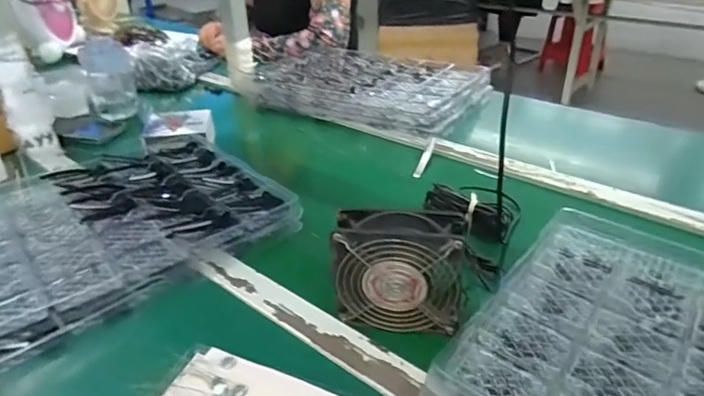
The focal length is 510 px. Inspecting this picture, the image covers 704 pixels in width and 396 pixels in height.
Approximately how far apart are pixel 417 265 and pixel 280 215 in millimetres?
227

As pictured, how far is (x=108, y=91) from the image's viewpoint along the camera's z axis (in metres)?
1.069

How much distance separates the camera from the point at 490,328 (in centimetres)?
43.4

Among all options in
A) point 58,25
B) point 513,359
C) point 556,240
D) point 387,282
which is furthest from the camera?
point 58,25

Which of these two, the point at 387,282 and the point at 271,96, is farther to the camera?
the point at 271,96

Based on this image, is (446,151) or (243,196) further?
(446,151)

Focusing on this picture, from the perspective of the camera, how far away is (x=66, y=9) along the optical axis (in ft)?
5.239

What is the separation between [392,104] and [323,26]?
513 mm

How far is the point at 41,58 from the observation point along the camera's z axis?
1508mm

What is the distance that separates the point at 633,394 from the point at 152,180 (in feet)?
2.011

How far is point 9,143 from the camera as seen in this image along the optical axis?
0.943 meters

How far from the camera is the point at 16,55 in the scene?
0.832 m

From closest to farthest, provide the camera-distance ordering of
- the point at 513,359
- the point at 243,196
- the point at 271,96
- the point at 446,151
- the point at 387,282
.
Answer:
1. the point at 513,359
2. the point at 387,282
3. the point at 243,196
4. the point at 446,151
5. the point at 271,96

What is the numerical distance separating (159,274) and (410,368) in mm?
280

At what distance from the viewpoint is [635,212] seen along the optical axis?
26.54 inches

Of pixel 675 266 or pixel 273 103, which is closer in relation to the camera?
pixel 675 266

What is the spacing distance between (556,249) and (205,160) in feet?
1.648

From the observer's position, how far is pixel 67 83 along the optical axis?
1.177m

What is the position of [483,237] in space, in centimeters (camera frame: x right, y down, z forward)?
(16.7, 5.0, 64.5)

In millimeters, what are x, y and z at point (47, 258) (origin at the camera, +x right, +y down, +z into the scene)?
(-334, 66, 558)

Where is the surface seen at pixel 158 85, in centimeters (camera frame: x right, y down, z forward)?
(-46.4, -27.0, 122.1)

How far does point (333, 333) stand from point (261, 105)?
72.5 centimetres

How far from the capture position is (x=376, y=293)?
0.483 m
